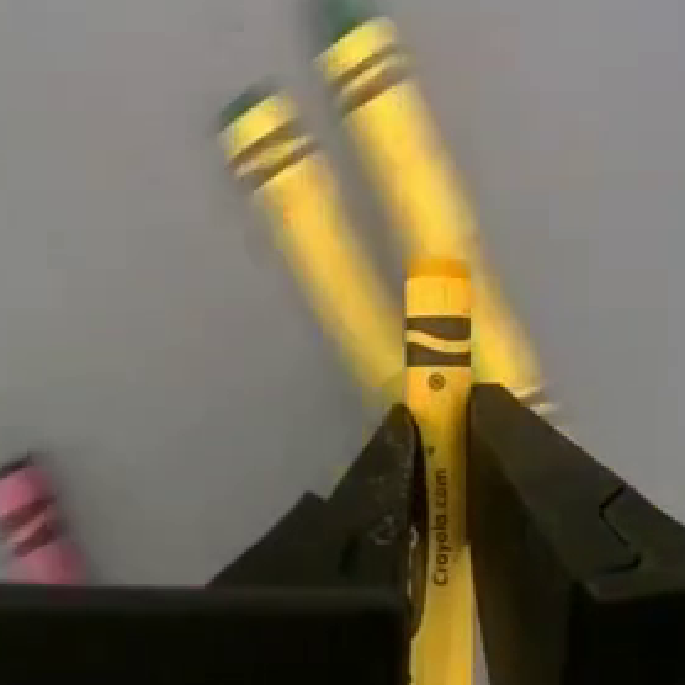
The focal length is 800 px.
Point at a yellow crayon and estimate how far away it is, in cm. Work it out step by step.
Position in the image: (277, 158)
Edges: (289, 264), (351, 228)
Apparent span = sqrt((351 - 289)**2 + (264 - 228)**2) = 72 px
Actual span ~ 1.2 cm
Depth = focal length * actual span / apparent span = 800 * 1.2 / 72 = 13.3 cm
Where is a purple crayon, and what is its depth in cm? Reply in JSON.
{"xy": [18, 498], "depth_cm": 11.8}
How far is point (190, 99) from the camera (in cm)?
13.5
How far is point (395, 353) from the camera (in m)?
0.13
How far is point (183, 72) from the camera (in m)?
0.14
